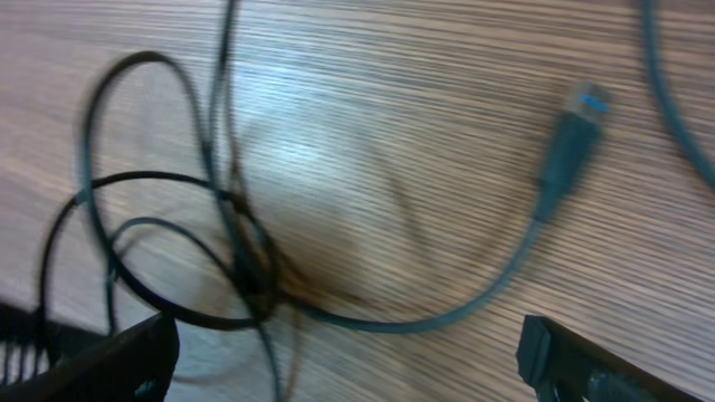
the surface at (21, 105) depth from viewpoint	247 mm.
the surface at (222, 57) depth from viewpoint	187 mm.
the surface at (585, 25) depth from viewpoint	129 mm.
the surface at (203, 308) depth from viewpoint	187 mm.
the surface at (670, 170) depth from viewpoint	119 mm.
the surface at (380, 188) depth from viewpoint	155 mm.
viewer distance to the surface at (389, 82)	155 mm.
